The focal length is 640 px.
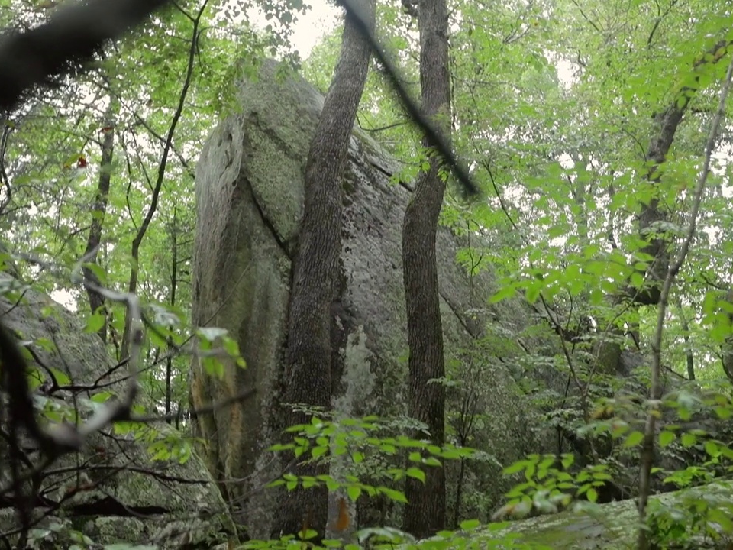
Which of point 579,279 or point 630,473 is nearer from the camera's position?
point 579,279

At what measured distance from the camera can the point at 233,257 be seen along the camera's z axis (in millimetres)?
8439

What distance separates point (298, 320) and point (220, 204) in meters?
2.52

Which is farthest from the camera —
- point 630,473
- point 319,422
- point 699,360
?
point 699,360

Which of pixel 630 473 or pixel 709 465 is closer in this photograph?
pixel 709 465

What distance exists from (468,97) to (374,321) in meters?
3.12

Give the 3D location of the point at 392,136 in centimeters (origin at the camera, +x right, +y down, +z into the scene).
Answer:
(55, -301, 1398)

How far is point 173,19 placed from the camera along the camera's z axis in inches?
190

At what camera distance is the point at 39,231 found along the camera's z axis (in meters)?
7.11

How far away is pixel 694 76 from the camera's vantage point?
3166 millimetres

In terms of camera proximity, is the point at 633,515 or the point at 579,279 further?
the point at 633,515

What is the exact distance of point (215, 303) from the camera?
8.36m

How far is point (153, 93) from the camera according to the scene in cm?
570

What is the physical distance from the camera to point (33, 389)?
2.25 meters

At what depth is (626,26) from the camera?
1117 centimetres

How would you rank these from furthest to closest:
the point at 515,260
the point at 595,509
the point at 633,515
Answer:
1. the point at 515,260
2. the point at 633,515
3. the point at 595,509

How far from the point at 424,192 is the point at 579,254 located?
14.4 feet

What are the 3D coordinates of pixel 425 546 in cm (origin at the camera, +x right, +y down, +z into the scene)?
(23, 103, 246)

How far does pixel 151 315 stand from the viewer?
1.75 meters

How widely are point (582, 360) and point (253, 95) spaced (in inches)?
234

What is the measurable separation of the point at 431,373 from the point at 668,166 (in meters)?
3.70

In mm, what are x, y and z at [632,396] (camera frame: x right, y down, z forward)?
(909, 414, 2213)

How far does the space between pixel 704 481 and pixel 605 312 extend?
10.3 feet
